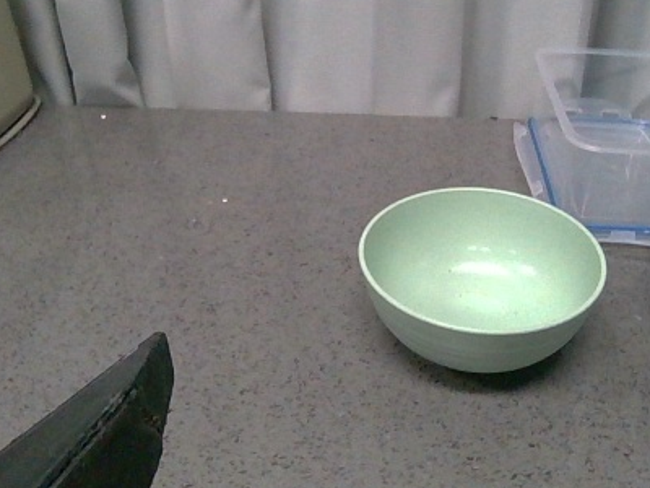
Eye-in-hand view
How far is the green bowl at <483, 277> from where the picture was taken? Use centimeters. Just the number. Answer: 41.2
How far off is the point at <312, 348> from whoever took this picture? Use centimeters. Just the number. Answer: 38.4
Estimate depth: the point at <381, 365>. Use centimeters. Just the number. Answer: 36.9
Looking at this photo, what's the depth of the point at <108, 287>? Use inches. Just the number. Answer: 17.6
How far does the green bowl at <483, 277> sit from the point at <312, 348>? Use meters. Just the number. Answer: 0.119
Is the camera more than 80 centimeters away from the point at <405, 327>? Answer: No
